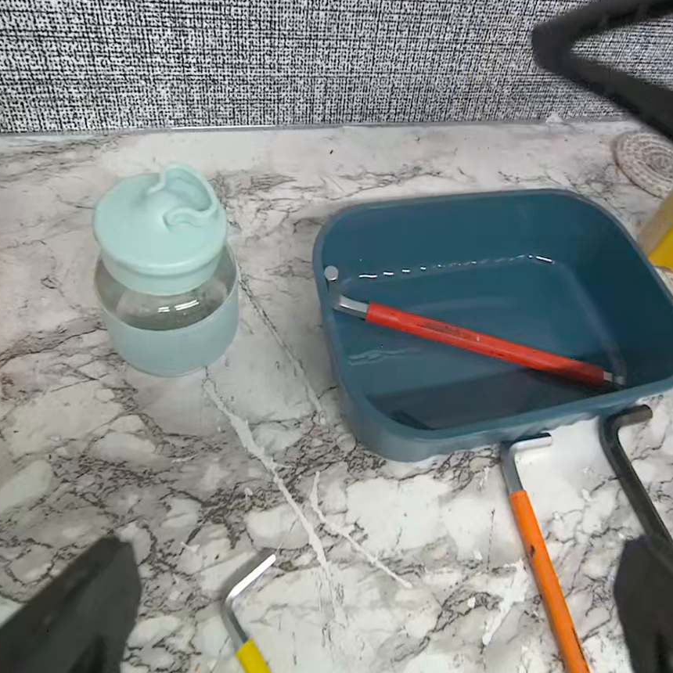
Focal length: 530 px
The pale teal lid located at (160, 219): how wide?
A) 32.7 centimeters
B) 10.8 centimeters
C) 18.7 centimeters
D) 6.2 centimeters
D) 6.2 centimeters
From the camera, how far is the pale teal lid located at (160, 219)?
A) 26.7 centimeters
B) 14.3 centimeters
A) 26.7 centimeters
